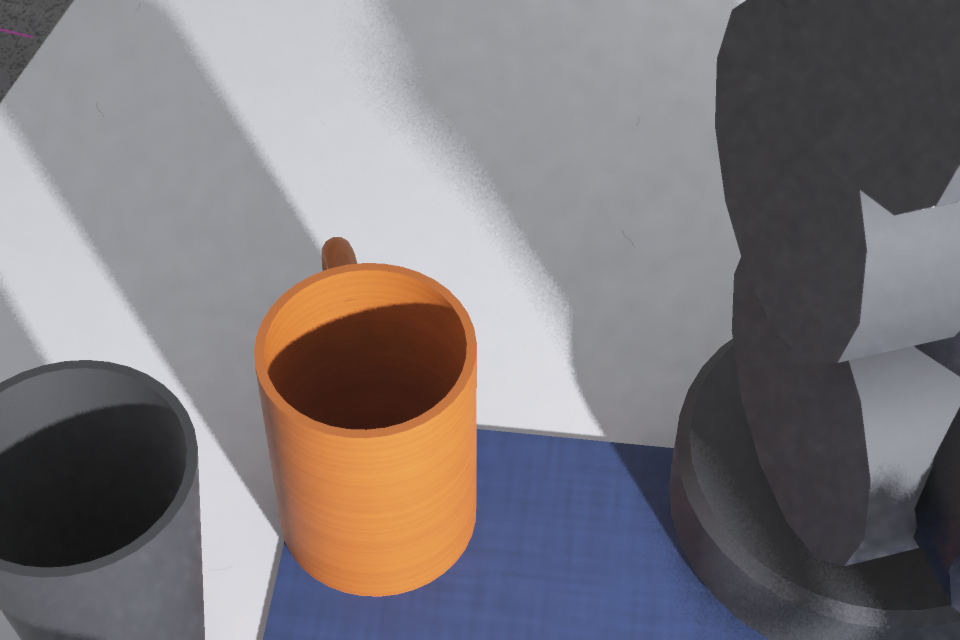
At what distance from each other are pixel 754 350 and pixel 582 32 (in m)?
0.263

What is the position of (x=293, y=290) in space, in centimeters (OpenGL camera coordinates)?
(-5.7, 0.9, -53.0)

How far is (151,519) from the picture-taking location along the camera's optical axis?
537mm

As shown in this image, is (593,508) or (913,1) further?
(593,508)

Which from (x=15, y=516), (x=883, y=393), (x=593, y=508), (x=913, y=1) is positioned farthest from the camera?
(x=593, y=508)

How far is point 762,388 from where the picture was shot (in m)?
0.517

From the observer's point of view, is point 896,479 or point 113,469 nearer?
point 896,479

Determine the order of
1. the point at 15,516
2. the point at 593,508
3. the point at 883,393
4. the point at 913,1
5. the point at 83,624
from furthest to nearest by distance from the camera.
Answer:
the point at 593,508
the point at 15,516
the point at 83,624
the point at 883,393
the point at 913,1

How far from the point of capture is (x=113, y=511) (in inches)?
21.19

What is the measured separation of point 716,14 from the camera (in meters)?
0.749

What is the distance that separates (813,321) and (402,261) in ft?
0.807

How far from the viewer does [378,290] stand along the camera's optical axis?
54.2 cm

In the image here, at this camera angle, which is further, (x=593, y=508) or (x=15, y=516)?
(x=593, y=508)

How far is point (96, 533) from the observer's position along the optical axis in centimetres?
54.4

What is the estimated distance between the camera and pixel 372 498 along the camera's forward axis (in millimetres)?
519

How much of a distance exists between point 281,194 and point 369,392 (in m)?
0.128

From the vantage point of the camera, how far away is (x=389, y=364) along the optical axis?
0.572 metres

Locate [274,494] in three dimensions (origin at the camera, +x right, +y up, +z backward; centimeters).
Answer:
(-7.1, -6.0, -59.2)

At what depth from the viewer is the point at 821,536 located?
494mm

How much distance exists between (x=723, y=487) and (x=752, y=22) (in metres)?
0.170

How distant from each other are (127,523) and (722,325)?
23.2 cm

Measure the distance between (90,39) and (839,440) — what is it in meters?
0.409

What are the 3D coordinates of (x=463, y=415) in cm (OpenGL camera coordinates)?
(-0.5, -2.9, -51.6)
